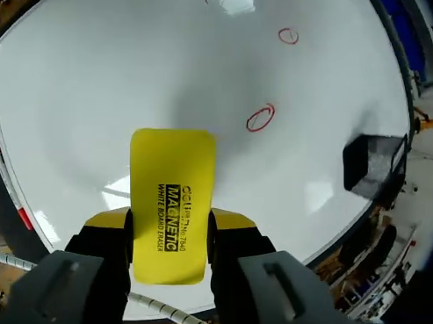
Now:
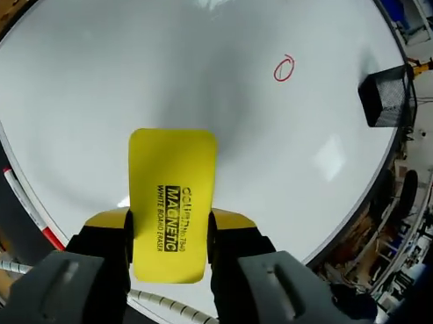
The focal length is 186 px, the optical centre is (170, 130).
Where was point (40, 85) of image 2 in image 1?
[32, 86]
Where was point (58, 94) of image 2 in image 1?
[45, 99]
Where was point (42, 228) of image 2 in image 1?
[18, 208]
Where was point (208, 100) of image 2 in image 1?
hidden
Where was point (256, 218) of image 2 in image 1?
hidden
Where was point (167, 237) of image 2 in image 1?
moved
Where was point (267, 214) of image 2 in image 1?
hidden
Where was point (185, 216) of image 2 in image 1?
moved
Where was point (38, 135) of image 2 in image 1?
[25, 130]
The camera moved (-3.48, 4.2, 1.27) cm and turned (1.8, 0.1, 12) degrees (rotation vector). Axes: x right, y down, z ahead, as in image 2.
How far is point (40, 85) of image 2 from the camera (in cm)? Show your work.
In image 1: (32, 86)
Lens distortion: too large to triangulate
Depth by eye ≈ 18.4 cm
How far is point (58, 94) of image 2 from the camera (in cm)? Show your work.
In image 1: (45, 99)
Lens distortion: too large to triangulate
Depth by eye ≈ 18.3 cm
